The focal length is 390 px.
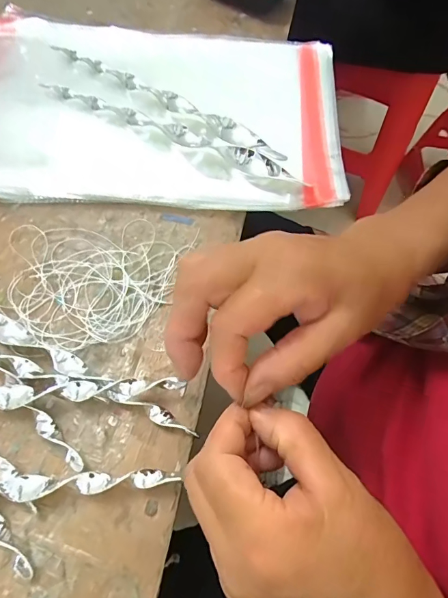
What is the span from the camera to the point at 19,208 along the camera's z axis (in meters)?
0.34

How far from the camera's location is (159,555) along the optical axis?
0.779 ft

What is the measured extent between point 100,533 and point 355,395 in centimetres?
20.4

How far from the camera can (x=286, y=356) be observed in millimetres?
183

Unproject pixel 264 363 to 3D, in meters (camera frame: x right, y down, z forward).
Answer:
(0.019, 0.031, 0.184)

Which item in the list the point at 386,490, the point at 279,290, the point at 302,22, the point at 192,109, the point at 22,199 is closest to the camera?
the point at 279,290

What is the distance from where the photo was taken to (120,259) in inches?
12.85

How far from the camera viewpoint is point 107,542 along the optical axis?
0.24 m

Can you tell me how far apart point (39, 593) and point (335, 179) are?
0.39 meters

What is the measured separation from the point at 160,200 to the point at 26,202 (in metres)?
0.12

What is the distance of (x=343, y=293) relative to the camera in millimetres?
179

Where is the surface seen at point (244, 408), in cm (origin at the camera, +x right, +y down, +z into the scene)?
(1.0, 5.4, 18.9)

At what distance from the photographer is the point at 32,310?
0.30 metres

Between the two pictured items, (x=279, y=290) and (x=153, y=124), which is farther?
(x=153, y=124)

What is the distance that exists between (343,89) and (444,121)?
0.35 metres

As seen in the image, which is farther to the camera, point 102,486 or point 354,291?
point 102,486

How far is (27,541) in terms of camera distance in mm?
235

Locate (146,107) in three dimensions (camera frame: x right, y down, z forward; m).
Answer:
(-0.081, -0.201, 0.404)

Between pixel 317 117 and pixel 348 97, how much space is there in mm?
1143

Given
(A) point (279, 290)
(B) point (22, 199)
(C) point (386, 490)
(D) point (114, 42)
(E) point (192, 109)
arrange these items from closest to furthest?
(A) point (279, 290)
(C) point (386, 490)
(B) point (22, 199)
(E) point (192, 109)
(D) point (114, 42)

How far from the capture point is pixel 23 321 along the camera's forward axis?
299 mm

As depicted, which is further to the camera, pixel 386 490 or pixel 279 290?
pixel 386 490

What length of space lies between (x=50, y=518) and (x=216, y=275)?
194 millimetres
